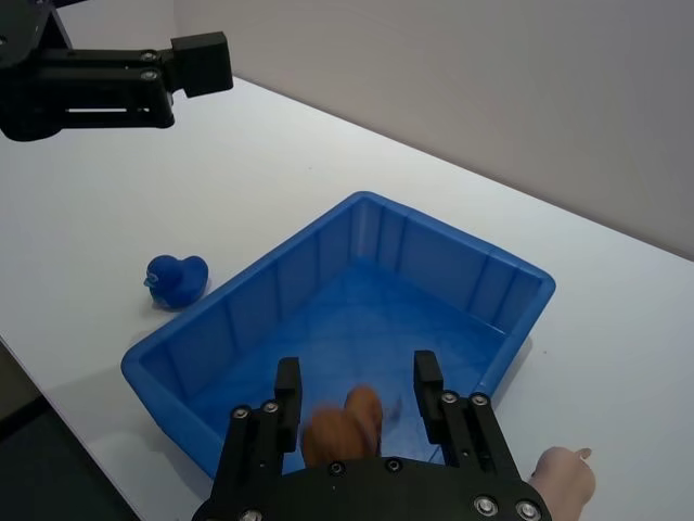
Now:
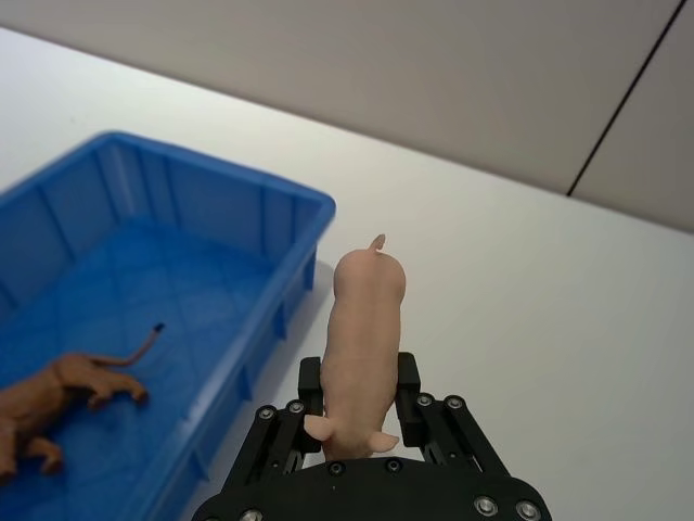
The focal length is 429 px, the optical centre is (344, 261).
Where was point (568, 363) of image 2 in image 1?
out of view
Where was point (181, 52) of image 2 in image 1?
[399, 116]
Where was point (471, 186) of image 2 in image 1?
[677, 277]
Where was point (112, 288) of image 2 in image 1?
[344, 317]
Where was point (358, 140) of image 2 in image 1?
[555, 213]
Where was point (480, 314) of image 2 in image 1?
[687, 417]
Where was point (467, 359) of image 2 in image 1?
[671, 462]
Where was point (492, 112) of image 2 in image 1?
out of view
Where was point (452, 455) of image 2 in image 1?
on the gripper
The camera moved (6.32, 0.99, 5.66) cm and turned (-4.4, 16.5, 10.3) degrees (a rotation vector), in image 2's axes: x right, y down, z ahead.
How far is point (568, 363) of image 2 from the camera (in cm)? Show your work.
In image 1: out of view, so can't triangulate
Depth ≈ 30.0 cm
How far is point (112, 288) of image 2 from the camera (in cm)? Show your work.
In image 1: (344, 317)
Lens distortion: small
Corrected for the turn = (344, 317) rotated by (4.4, -16.5, -10.3) degrees = (226, 296)
Shift in x = 226 - 112 = 114 px
Pixels from centre = 226 - 344 = -118 px
Depth = (focal length · move right - pixels from centre · move ahead) / shift = (429 · 6.32 - (-118) · 5.66) / 114 = (2711.28 - (-667.88)) / 114 = 3379.16 / 114 = 29.6 cm
